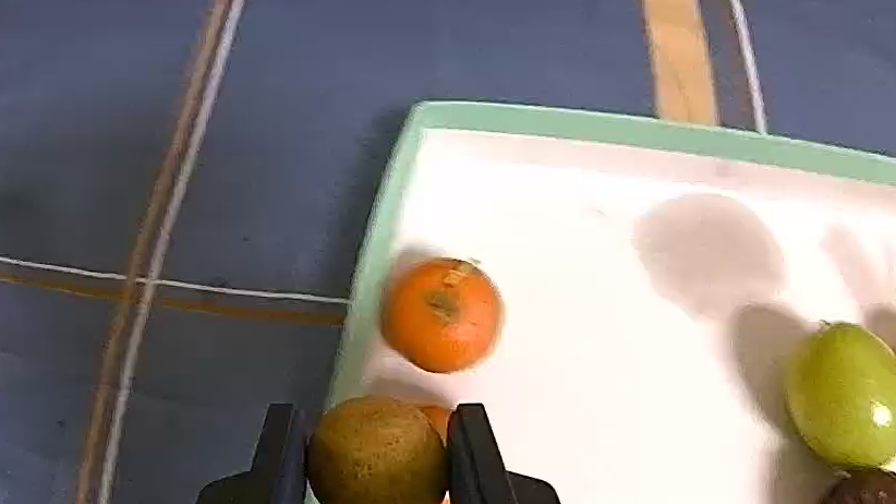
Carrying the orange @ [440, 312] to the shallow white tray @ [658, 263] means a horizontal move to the right in the frame.
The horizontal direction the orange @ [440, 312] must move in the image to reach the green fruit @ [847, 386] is right.
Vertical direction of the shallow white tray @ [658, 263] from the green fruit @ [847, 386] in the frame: up
